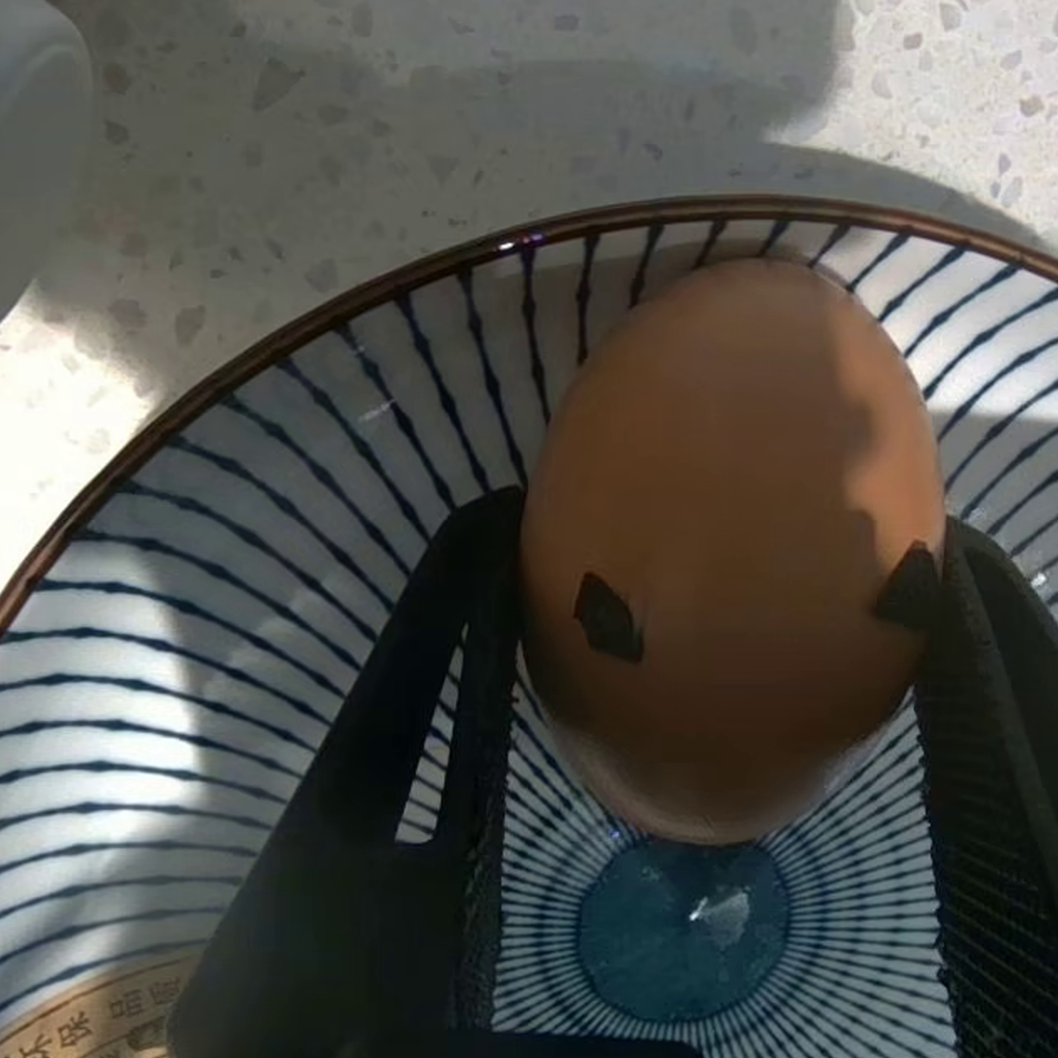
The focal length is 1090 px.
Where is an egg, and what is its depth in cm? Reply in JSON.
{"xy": [731, 525], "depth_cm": 9.6}
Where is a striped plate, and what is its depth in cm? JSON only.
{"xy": [180, 631], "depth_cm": 13.1}
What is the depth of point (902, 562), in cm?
10.2
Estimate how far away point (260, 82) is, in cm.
12.5
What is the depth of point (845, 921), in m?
0.16
